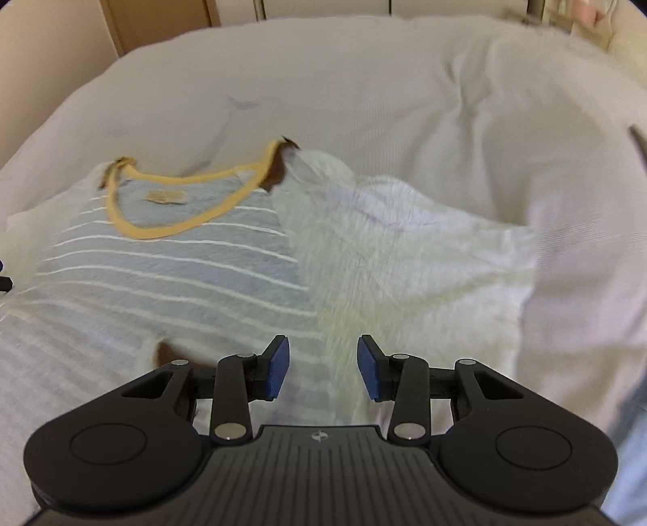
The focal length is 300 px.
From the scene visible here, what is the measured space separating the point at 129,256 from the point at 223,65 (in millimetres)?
529

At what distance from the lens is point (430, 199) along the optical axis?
26.7cm

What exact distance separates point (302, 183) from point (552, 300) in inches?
10.45

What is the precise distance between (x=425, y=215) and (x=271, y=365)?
0.21m

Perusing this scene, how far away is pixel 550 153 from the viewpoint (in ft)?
0.76

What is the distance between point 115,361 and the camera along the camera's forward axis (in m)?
0.20

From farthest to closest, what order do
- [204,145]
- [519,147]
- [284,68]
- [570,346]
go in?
[284,68] > [204,145] > [519,147] > [570,346]

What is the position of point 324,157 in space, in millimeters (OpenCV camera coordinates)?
(6, -122, 314)

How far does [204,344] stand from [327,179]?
0.20 metres

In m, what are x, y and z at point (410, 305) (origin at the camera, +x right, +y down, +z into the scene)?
(0.070, 0.029, 0.222)

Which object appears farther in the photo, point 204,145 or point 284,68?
point 284,68

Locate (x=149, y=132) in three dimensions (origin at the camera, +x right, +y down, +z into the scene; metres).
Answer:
(-0.300, -0.238, 0.427)

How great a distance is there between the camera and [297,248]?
0.26m

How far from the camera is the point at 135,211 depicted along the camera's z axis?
1.042 feet

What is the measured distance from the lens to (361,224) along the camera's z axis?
26.6 centimetres

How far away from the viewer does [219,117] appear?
419mm

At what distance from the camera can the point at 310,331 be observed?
0.711ft

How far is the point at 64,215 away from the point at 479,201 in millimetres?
559

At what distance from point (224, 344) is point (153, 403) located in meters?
0.16

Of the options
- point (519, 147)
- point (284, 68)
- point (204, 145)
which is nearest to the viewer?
point (519, 147)

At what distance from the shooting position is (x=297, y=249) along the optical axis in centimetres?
26.2

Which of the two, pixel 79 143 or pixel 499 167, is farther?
pixel 79 143

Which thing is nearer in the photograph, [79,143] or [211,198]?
[211,198]
